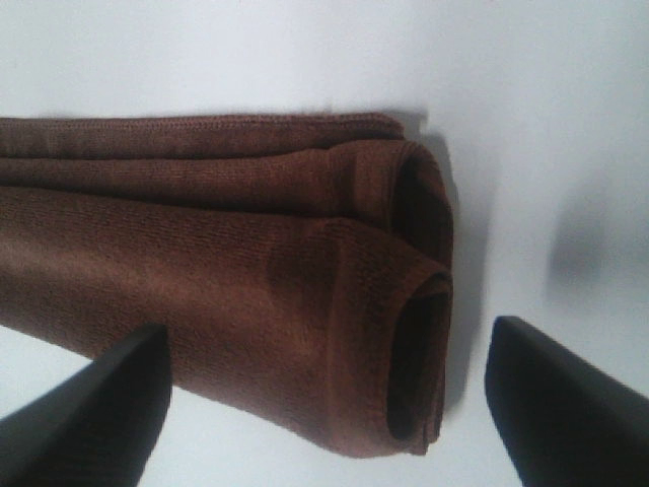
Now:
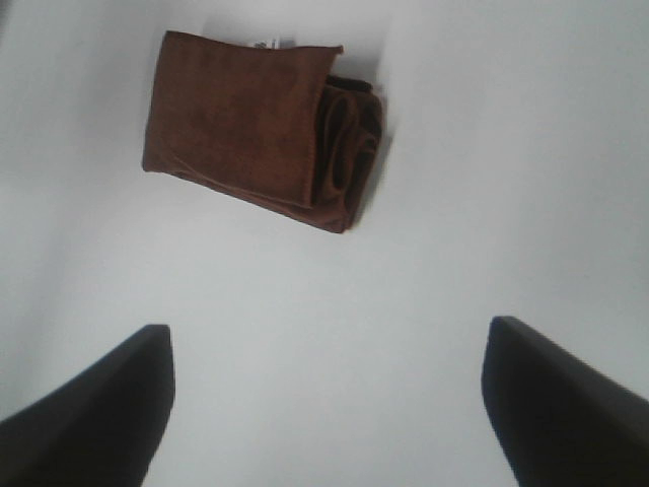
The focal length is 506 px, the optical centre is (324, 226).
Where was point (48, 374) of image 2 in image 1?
out of view
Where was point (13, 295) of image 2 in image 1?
out of view
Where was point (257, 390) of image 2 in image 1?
out of view
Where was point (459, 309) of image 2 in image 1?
out of view
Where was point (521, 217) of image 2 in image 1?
hidden
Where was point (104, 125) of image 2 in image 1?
out of view
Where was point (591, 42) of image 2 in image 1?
out of view
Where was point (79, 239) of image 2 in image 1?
out of view
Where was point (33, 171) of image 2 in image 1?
out of view
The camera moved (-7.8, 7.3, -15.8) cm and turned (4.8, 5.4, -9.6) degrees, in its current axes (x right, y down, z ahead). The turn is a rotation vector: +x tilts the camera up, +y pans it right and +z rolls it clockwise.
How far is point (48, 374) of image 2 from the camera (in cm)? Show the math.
In image 1: out of view, so can't triangulate
Estimated depth ~ 46.0 cm
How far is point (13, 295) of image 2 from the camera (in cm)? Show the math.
In image 1: out of view, so can't triangulate
Estimated depth ~ 47.2 cm
